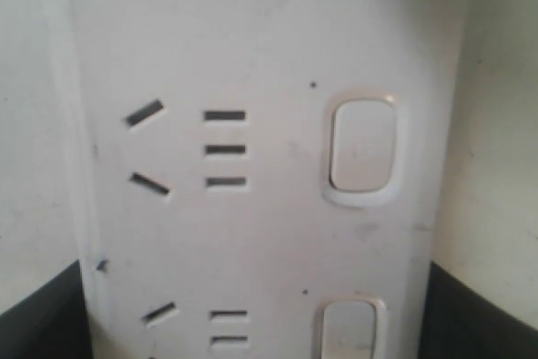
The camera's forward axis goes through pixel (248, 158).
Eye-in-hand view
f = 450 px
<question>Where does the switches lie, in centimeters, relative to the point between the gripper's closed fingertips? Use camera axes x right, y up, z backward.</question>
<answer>(1.5, 3.3, 5.6)</answer>
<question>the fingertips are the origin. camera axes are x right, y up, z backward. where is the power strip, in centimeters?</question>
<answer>(0.1, 2.2, 5.3)</answer>
